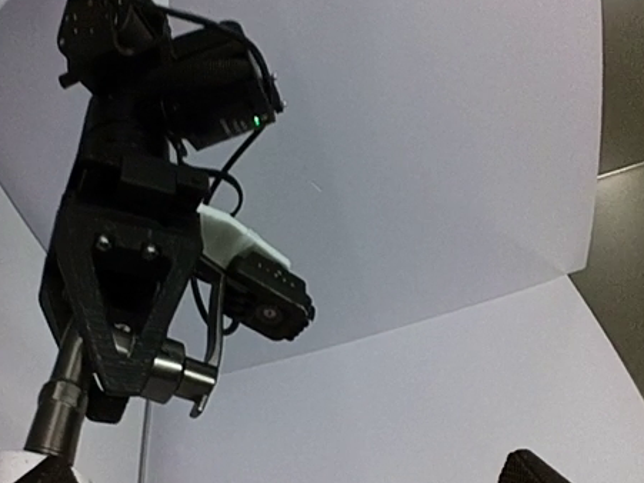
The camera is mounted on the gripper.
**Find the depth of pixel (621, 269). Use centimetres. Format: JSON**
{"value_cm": 99.6}

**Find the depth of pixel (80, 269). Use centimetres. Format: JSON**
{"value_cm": 17.7}

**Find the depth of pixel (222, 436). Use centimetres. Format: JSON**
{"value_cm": 89.3}

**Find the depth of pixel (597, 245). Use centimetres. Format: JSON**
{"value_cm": 106.8}

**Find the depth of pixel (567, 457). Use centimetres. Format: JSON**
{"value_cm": 69.8}

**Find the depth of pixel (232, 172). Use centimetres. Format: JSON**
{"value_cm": 72.0}

